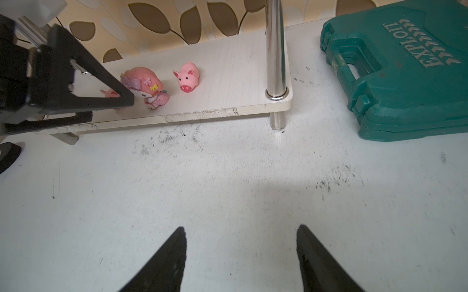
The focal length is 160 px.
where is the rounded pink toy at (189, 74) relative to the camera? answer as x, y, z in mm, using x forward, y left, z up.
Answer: (260, 77, 102)
